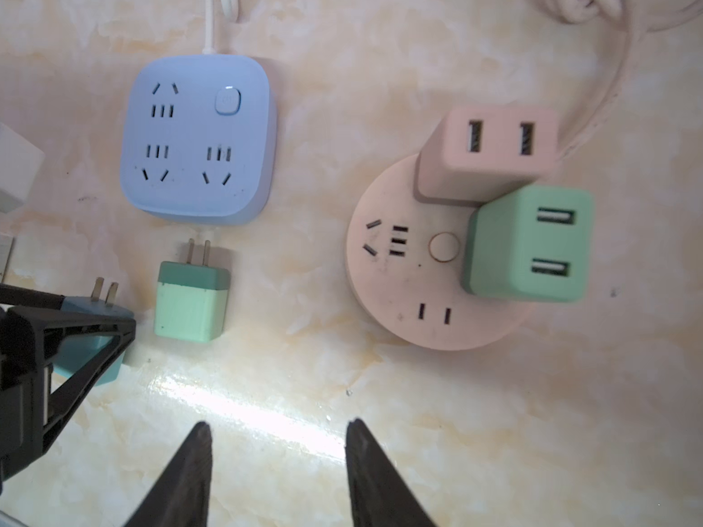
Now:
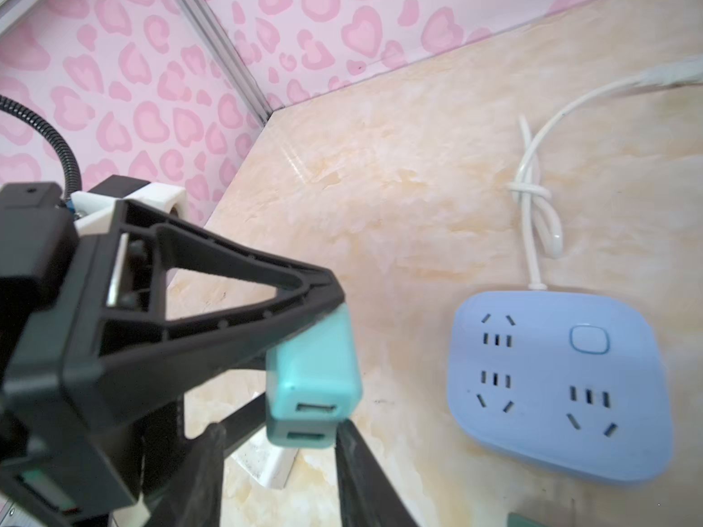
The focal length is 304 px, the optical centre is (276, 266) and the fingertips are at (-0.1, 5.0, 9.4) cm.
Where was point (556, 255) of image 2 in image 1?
[231, 17]
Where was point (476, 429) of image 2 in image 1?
[139, 201]
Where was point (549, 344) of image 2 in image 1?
[200, 109]
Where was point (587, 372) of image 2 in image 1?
[221, 132]
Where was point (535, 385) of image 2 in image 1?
[185, 151]
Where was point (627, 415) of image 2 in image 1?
[239, 164]
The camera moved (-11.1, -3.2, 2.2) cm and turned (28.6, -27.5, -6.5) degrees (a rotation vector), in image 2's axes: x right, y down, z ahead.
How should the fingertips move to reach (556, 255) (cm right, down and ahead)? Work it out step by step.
Match in image 1: (231, 17)
Lens distortion: small
Corrected for the turn = (231, 17) rotated by (-28.6, 27.5, 6.5) degrees = (394, 208)
Disparity in x = 394 - 556 = -162 px
Pixels from centre = 394 - 276 = 118 px
Depth = (focal length * move right - pixels from centre * move ahead) / disparity = (304 * (-11.1) - 118 * 2.2) / (-162) = (-3374.4 - 259.6) / (-162) = -3634 / (-162) = 22.4 cm
Right of the camera = (x - centre x) * depth / focal length = (556 - 276) * 22.4 / 304 = 20.6 cm
Down from the camera = (y - centre y) * depth / focal length = (255 - 266) * 22.4 / 304 = -0.8 cm
Offset = (right, down, depth) - fingertips = (20.6, -0.8, 22.4) - (-0.1, 5.0, 9.4) = (20.7, -5.8, 13.0) cm
Between the fingers? no
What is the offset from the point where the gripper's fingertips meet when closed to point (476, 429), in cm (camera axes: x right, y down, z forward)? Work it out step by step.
Match in image 1: (139, 201)
Lens distortion: small
Corrected for the turn = (139, 201) rotated by (-28.6, 27.5, 6.5) degrees = (294, 352)
Disparity in x = 294 - 476 = -182 px
Pixels from centre = 294 - 276 = 18 px
Depth = (focal length * move right - pixels from centre * move ahead) / disparity = (304 * (-11.1) - 18 * 2.2) / (-182) = (-3374.4 - 39.6) / (-182) = -3414 / (-182) = 18.8 cm
Right of the camera ≈ 12.5 cm
Down from the camera ≈ 9.5 cm
Offset = (right, down, depth) - fingertips = (12.5, 9.5, 18.8) - (-0.1, 5.0, 9.4) = (12.6, 4.5, 9.4) cm
Between the fingers? no
